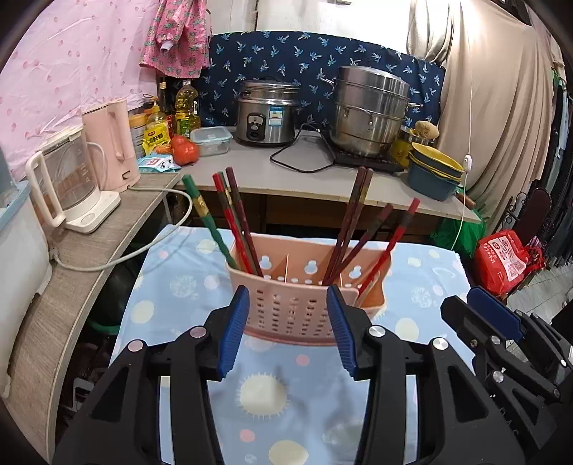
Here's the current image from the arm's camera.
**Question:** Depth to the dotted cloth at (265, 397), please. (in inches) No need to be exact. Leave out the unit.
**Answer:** 9

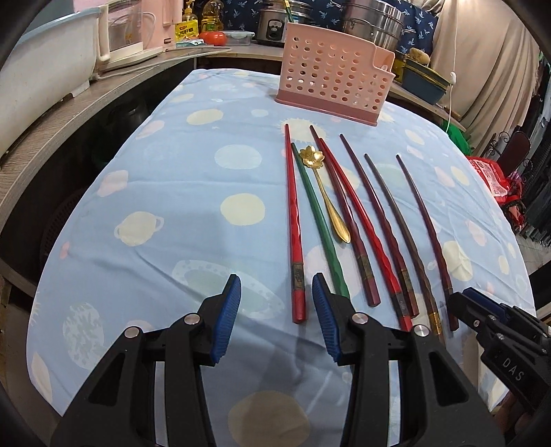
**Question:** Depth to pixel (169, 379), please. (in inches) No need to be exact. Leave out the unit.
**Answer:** 2

